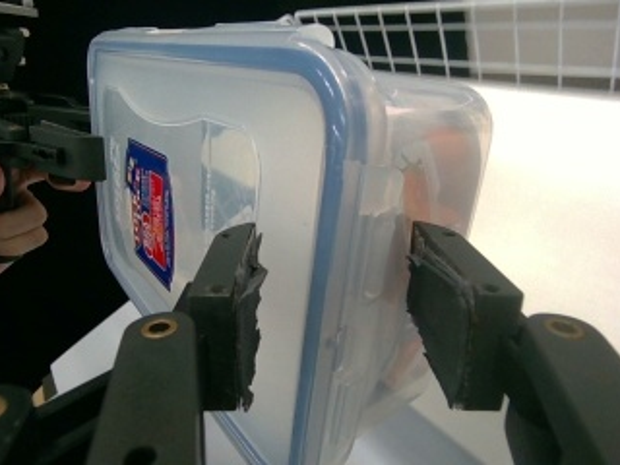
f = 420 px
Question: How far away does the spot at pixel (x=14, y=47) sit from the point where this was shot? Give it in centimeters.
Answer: 24.9 centimeters from the camera.

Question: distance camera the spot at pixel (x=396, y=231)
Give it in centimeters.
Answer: Close to 9.7 centimeters.

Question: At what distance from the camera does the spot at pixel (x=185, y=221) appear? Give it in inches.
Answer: Its depth is about 6.8 inches.

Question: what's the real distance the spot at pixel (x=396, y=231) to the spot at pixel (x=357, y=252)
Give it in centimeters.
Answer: The distance is about 1.3 centimeters.

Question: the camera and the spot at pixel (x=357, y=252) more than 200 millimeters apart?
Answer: Nope

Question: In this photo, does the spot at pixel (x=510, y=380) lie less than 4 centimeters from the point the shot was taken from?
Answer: Nope

